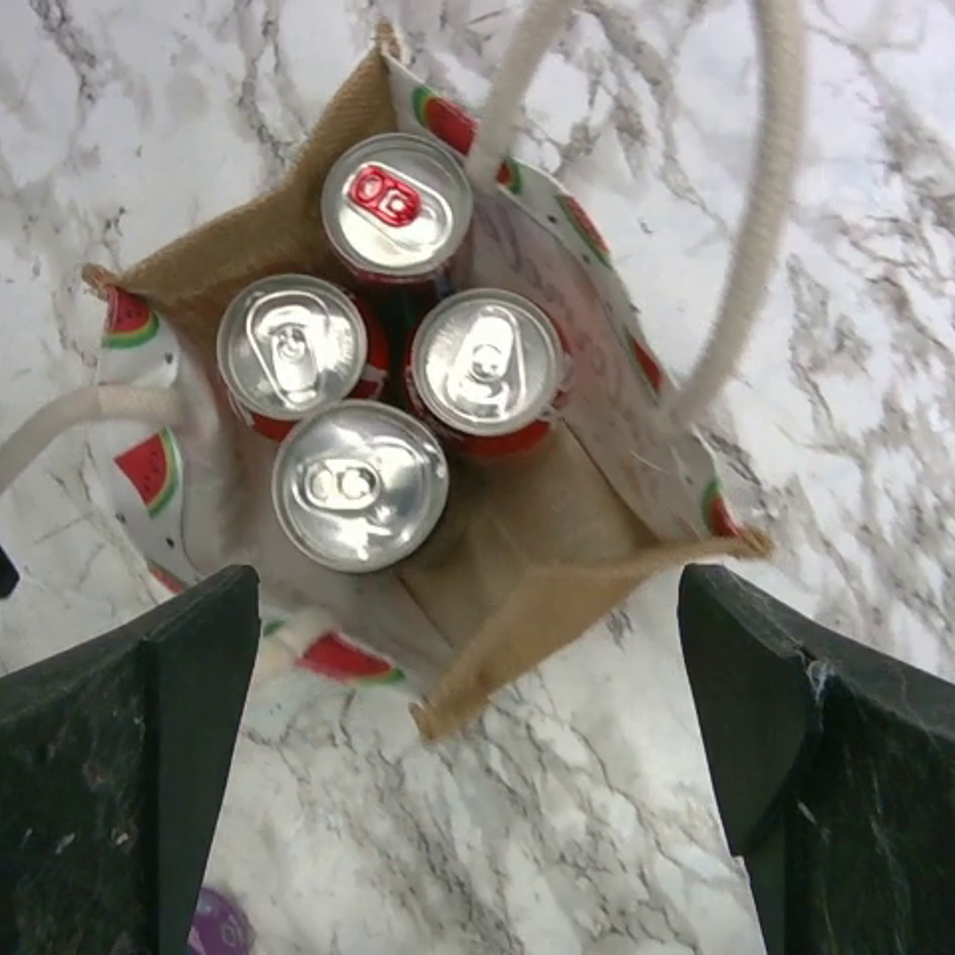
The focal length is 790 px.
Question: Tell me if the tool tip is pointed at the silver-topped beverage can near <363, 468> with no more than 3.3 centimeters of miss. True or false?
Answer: False.

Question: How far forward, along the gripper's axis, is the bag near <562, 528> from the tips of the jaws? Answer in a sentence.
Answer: The gripper's remaining advance to be level with the bag near <562, 528> is 14.9 centimeters.

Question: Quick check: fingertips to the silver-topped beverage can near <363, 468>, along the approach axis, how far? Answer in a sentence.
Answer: The gripper's remaining advance to be level with the silver-topped beverage can near <363, 468> is 8.0 centimeters.

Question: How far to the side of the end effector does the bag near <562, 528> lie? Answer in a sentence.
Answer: To line the gripper up with the bag near <562, 528>, it needs to move 3.7 centimeters to the right.

